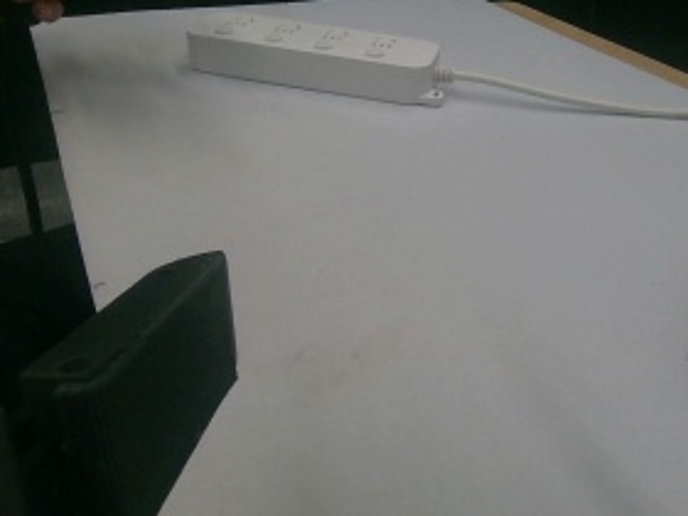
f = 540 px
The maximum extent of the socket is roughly 199 millimetres.
